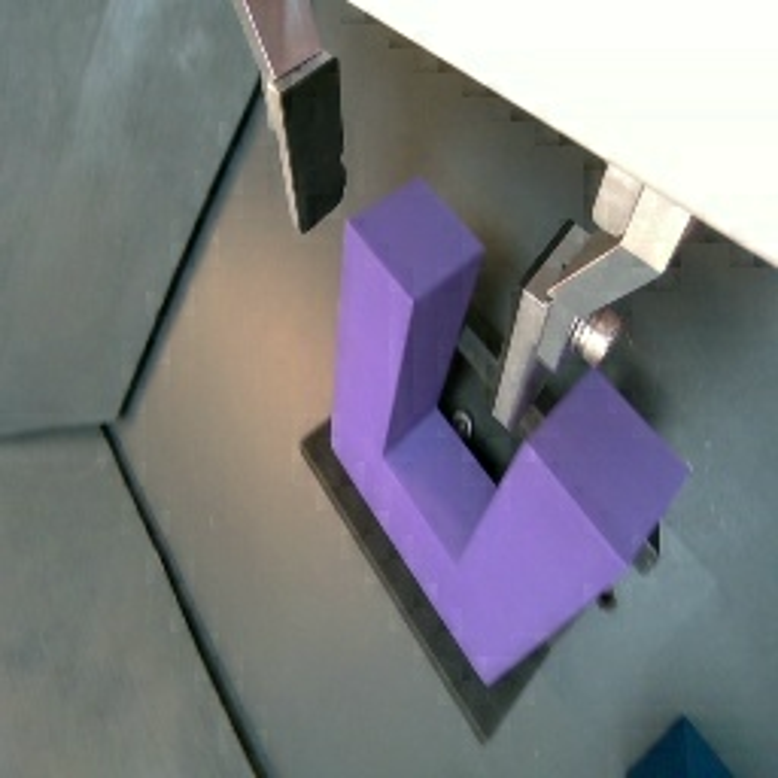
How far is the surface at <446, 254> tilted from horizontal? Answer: 51°
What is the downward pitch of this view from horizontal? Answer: 61°
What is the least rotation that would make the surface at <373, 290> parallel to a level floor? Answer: 39°
